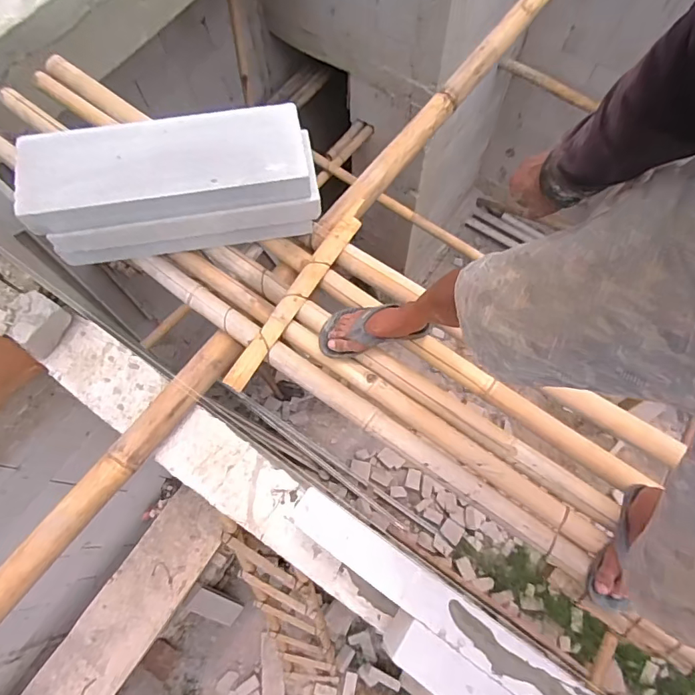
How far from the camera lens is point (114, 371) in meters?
1.178

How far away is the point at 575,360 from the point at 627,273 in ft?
0.399

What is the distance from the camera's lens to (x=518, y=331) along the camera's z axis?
1.912ft

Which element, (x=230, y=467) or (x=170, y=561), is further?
(x=170, y=561)

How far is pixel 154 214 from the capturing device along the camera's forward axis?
1.016 metres

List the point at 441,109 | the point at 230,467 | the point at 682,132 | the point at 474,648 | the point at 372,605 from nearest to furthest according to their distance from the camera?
the point at 682,132 < the point at 474,648 < the point at 372,605 < the point at 230,467 < the point at 441,109

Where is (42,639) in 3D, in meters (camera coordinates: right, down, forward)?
(-1.408, 1.348, 2.182)

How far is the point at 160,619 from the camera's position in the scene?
7.227 feet

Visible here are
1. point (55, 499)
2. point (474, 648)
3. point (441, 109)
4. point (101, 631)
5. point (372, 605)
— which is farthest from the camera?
point (101, 631)

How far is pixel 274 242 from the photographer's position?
116.8cm

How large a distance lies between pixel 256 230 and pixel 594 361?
32.26 inches

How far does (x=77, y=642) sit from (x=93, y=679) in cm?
16.8

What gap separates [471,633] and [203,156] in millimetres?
1029

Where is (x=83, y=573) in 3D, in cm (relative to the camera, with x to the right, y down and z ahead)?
(-128.1, 109.3, 229.6)

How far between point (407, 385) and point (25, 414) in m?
1.105

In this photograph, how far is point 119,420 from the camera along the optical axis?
3.747 ft

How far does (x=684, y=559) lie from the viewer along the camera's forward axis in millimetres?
521

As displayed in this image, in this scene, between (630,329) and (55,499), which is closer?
(630,329)

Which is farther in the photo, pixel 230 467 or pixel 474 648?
pixel 230 467

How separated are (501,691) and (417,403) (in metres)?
0.519

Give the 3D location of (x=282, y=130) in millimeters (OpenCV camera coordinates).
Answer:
(-139, -460, 1003)

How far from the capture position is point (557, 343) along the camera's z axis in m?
0.551

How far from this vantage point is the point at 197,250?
1.160 m
